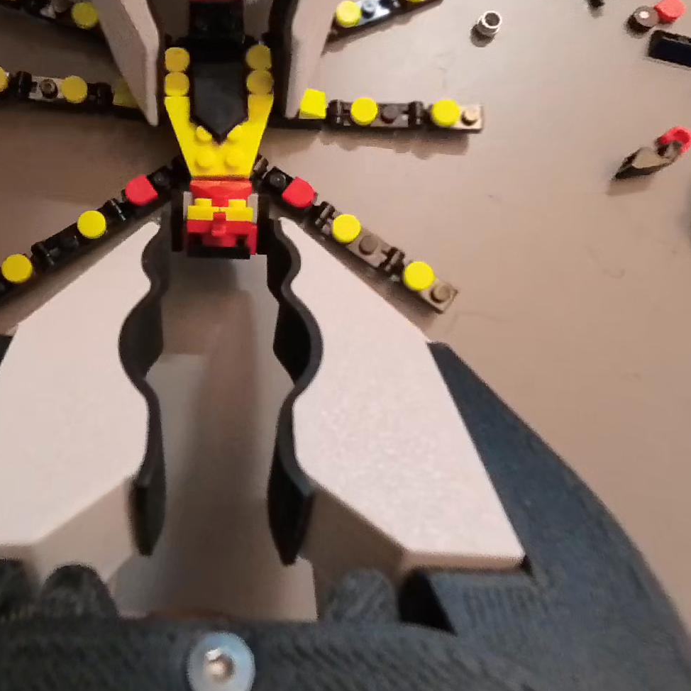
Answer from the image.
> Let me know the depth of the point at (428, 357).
Approx. 3.8 inches.
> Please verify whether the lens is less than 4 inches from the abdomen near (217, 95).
Nope.
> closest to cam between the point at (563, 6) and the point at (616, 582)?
The point at (616, 582).
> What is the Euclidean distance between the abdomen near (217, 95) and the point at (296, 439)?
Approx. 4.4 inches.
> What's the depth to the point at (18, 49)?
Approx. 6.2 inches.
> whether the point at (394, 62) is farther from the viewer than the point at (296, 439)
Yep.
